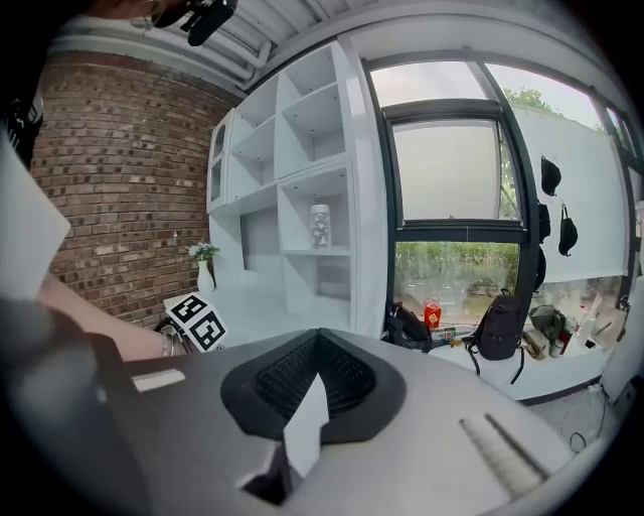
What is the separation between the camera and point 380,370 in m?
0.057

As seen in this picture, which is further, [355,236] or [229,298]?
[229,298]

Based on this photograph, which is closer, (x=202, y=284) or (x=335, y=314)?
(x=335, y=314)

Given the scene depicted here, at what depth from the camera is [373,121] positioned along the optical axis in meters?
0.677

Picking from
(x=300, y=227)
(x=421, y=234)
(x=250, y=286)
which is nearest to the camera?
(x=300, y=227)

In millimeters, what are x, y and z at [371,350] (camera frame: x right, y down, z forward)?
(29, 54, 76)

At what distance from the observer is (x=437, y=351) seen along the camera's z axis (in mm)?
668

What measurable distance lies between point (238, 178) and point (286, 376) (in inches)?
38.33

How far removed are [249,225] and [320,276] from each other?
0.708 m

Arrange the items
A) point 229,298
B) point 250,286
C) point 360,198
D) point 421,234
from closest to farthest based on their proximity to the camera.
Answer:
point 360,198 < point 229,298 < point 421,234 < point 250,286

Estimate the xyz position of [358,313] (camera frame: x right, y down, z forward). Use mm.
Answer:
(109, 168, 413)

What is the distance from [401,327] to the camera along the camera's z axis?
758 millimetres

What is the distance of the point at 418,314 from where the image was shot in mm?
929

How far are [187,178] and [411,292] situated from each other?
182.0cm

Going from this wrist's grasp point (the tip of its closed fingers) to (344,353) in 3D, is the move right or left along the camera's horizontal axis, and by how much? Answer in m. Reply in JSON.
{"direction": "right", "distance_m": 0.021}

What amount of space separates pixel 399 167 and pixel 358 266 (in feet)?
2.866

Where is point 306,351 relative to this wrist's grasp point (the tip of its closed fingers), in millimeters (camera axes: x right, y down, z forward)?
(-3, 11, -15)

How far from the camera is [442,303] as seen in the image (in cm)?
90.0

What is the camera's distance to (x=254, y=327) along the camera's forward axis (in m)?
0.477

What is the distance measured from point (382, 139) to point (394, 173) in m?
0.235

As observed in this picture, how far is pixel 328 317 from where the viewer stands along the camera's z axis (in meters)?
0.526

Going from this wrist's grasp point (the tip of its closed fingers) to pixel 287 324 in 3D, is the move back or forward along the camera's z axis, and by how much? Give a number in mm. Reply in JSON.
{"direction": "forward", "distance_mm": 392}

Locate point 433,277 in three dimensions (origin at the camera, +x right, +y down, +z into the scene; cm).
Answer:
(79.8, 15.9, 93.1)

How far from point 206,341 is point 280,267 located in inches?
31.83

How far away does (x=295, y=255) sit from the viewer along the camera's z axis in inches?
23.37

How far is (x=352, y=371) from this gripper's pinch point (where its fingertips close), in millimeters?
45

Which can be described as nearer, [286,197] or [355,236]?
[355,236]
